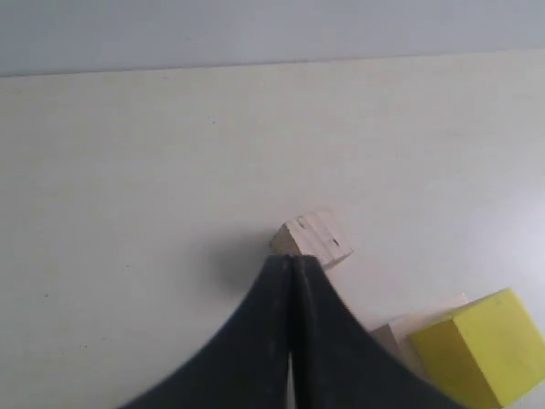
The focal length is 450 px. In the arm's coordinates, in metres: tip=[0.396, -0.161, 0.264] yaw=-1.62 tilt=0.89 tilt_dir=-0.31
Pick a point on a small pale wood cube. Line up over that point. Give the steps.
Small pale wood cube: pixel (314, 234)
Where the gripper would land: (184, 371)
Error right in the picture ≈ 0.097 m
Error up in the picture ≈ 0.110 m
Picture right, in the arm's axes = (cos(yaw), sin(yaw)) = (cos(-1.62), sin(-1.62)) = (-0.049, -0.999)
Picture up, in the arm's axes = (-sin(yaw), cos(yaw)) = (0.999, -0.049)
Move = error right × picture right + error up × picture up = 0.097 × (-0.049, -0.999) + 0.110 × (0.999, -0.049) = (0.105, -0.102) m
New position = tip + move = (0.396, -0.161) + (0.105, -0.102) = (0.501, -0.263) m
Distance to move = √(0.105² + (-0.102)²) = 0.146 m
Lined up already (within 0.02 m)? 0.146 ≥ 0.02, so no
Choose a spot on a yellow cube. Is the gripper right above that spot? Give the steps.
Yellow cube: pixel (485, 353)
Where the gripper would land: (184, 371)
Error right in the picture ≈ 0.178 m
Error up in the picture ≈ 0.005 m
Picture right, in the arm's axes = (cos(yaw), sin(yaw)) = (cos(-1.62), sin(-1.62)) = (-0.049, -0.999)
Picture up, in the arm's axes = (-sin(yaw), cos(yaw)) = (0.999, -0.049)
Move = error right × picture right + error up × picture up = 0.178 × (-0.049, -0.999) + 0.005 × (0.999, -0.049) = (-0.004, -0.178) m
New position = tip + move = (0.396, -0.161) + (-0.004, -0.178) = (0.392, -0.339) m
Distance to move = √((-0.004)² + (-0.178)²) = 0.178 m
Lined up (within 0.02 m)? 0.178 ≥ 0.02, so no
